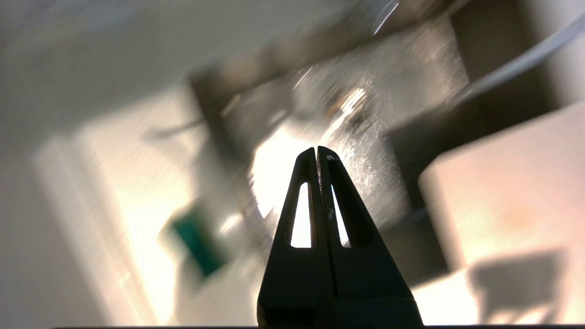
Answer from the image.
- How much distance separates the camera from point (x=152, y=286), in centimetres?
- I'd say 42 cm.
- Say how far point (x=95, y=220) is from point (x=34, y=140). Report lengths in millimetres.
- Estimated: 130 mm.
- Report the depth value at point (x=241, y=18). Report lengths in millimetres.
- 437 mm.
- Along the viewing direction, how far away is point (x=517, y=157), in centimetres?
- About 44 cm from the camera.
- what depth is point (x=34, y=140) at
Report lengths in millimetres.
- Approximately 392 mm.
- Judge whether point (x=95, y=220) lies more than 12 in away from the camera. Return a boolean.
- true
